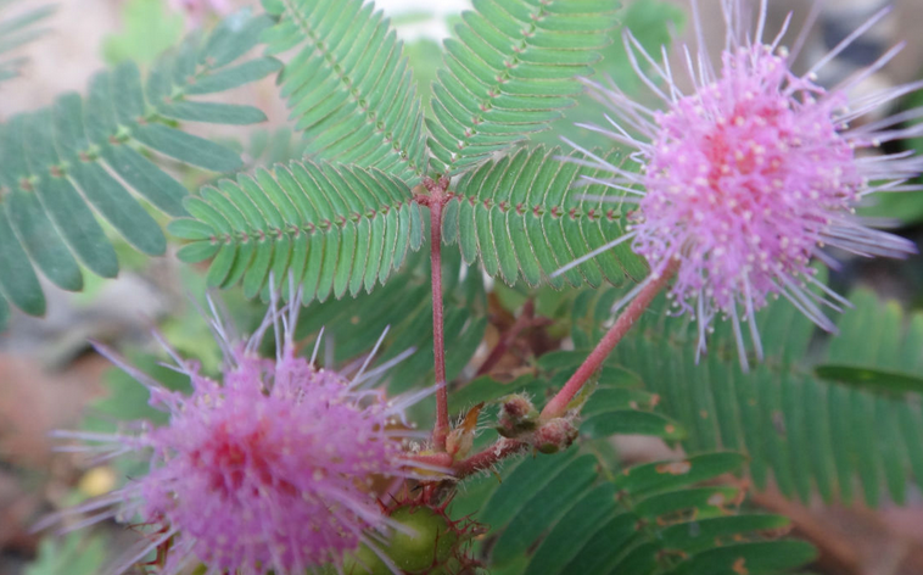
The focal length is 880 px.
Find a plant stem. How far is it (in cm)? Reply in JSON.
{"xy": [438, 307], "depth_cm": 7.8}
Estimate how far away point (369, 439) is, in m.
0.071
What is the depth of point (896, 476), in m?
0.104
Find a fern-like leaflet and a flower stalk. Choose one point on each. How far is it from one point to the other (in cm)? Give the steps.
Fern-like leaflet: pixel (303, 229), depth ≈ 8.1 cm
Flower stalk: pixel (607, 344), depth ≈ 7.1 cm
Offset across the image ≈ 2.8 cm
Depth offset = 8.1 - 7.1 = 1.0 cm
Total distance = √(offset across the image² + depth offset²) = √(2.8² + 1.0²) = 3.0 cm
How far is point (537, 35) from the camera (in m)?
0.080
